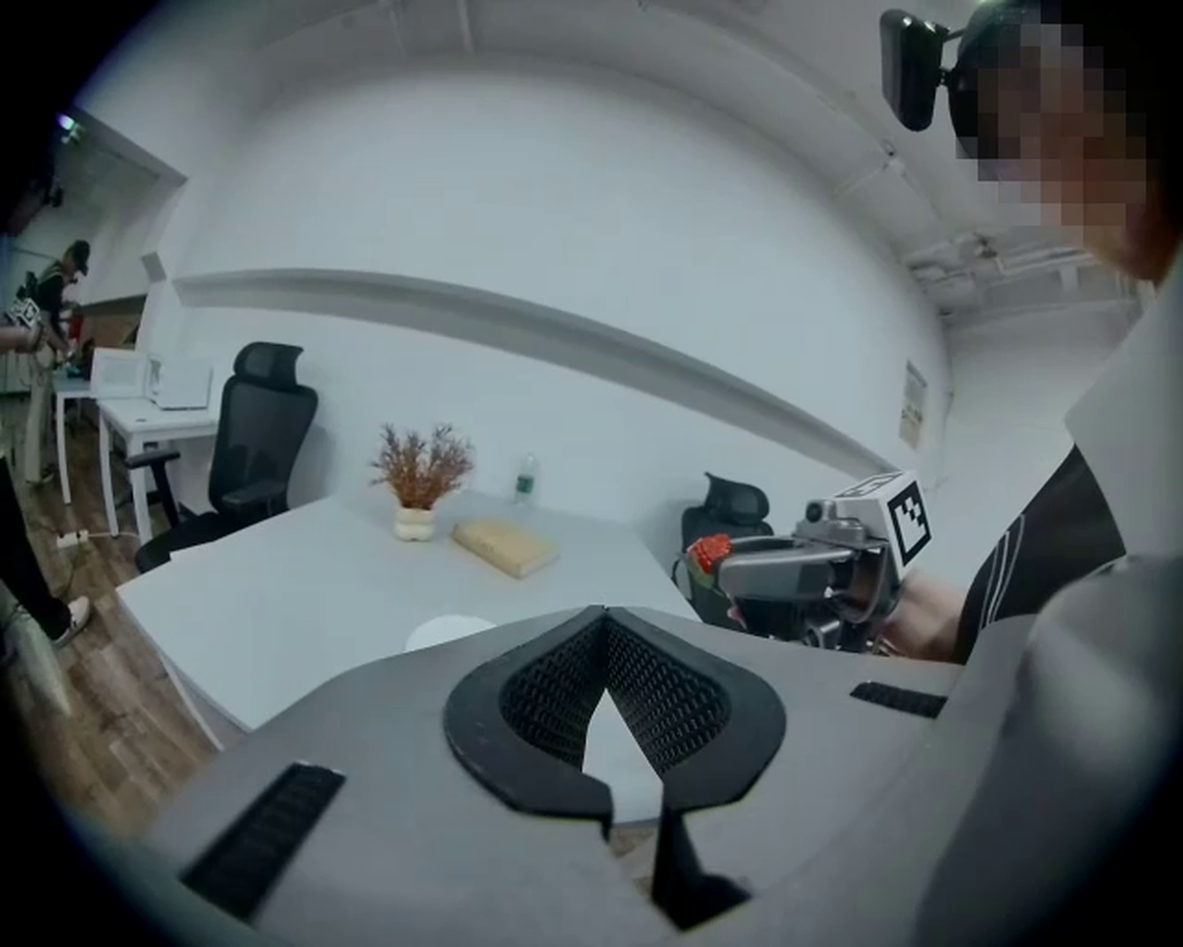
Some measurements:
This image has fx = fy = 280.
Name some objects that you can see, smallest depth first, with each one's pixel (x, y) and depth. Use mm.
white flower vase: [409, 524], 558 mm
beige book: [514, 550], 607 mm
black office chair: [734, 509], 1035 mm
clear plastic bottle: [525, 485], 1037 mm

